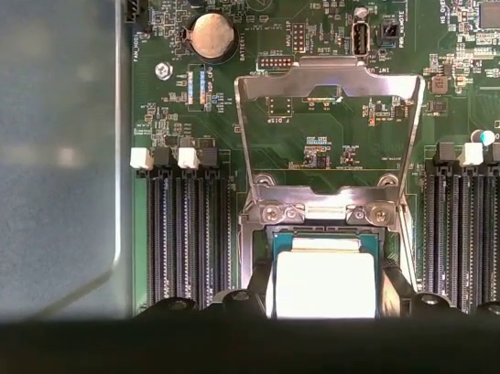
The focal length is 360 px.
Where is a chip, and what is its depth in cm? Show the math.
Pixel: (493, 12)
Opposite edges: (493, 1), (493, 28)
Apparent span = 28 - 1 = 27 px
True span ~ 1.2 cm
Depth = focal length * true span / apparent span = 360 * 1.2 / 27 = 16.0 cm
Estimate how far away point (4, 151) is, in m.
0.102
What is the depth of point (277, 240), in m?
0.162
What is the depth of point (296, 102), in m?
0.162
